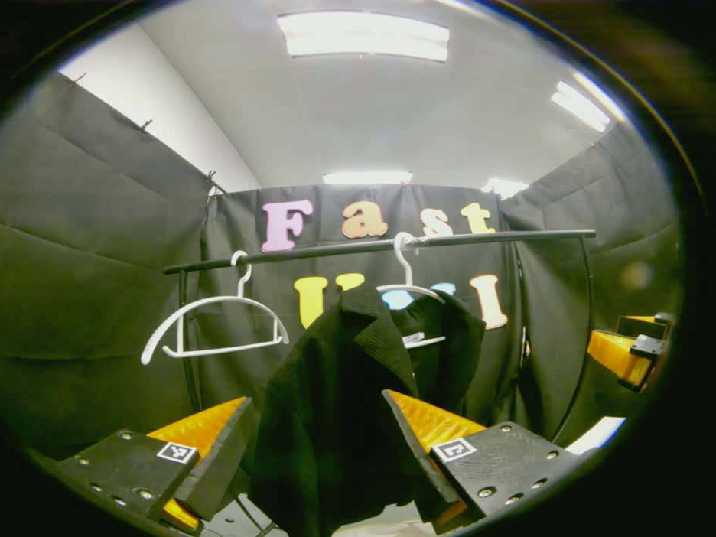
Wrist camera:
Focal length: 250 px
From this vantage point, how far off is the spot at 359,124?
Around 2183 mm

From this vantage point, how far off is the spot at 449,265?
Around 1152 mm

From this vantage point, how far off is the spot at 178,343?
Around 249 mm

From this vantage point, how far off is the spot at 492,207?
Around 1297 mm

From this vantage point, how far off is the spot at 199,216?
Around 1138 mm

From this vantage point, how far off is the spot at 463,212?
Around 1288 mm

